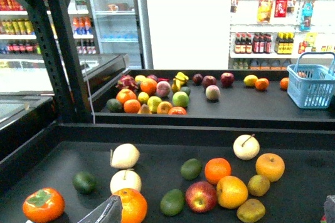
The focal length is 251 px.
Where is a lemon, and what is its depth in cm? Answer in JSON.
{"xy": [250, 81], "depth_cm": 156.3}
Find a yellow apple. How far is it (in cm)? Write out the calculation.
Location: (269, 166)
Edges: (257, 158), (283, 174)
Span in the image = sqrt((283 - 257)^2 + (174 - 158)^2) = 31 px
Actual span: about 9.0 cm
Depth = focal length * actual span / span in the image = 251 * 9.0 / 31 = 72.9 cm
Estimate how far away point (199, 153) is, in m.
0.91
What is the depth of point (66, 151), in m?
0.93
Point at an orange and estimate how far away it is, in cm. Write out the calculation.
Location: (218, 170)
Edges: (205, 177), (228, 162)
Span in the image = sqrt((228 - 205)^2 + (177 - 162)^2) = 27 px
Actual span: about 8.3 cm
Depth = focal length * actual span / span in the image = 251 * 8.3 / 27 = 77.2 cm
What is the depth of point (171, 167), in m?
0.84
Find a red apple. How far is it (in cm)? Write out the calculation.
Location: (200, 196)
Edges: (185, 196), (216, 196)
Span in the image = 216 - 185 = 31 px
Actual span: about 8.1 cm
Depth = focal length * actual span / span in the image = 251 * 8.1 / 31 = 65.6 cm
